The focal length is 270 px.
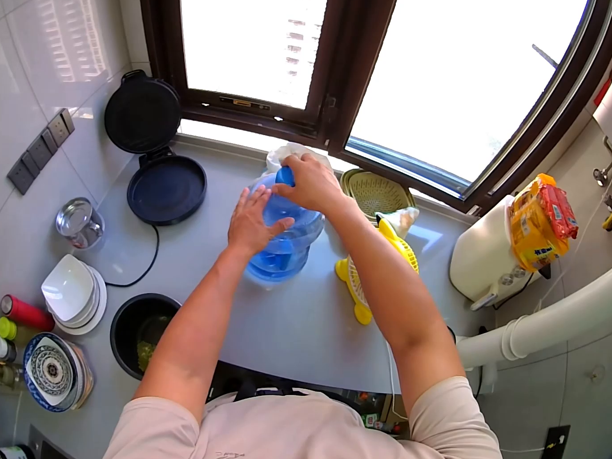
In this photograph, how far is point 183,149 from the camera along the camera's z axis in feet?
3.399

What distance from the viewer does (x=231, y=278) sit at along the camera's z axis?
0.422 metres

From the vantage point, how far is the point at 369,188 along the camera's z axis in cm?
95.9

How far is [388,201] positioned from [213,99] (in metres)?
0.743

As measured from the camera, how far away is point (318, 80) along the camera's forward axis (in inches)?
30.56

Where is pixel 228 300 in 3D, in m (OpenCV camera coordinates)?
(-0.120, 0.113, 0.409)

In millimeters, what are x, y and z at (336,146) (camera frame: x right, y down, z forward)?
(100, -262, 837)

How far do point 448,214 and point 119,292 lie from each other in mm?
1250

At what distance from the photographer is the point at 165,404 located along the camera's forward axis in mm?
220

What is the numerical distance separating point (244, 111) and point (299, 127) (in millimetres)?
208

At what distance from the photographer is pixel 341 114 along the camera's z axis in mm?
748

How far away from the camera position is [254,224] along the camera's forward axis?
0.503 metres

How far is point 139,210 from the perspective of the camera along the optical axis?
0.782 m

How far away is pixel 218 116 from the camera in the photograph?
0.906 meters

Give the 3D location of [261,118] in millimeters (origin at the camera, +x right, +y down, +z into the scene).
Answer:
(-155, -404, 923)

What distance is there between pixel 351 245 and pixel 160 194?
27.15 inches
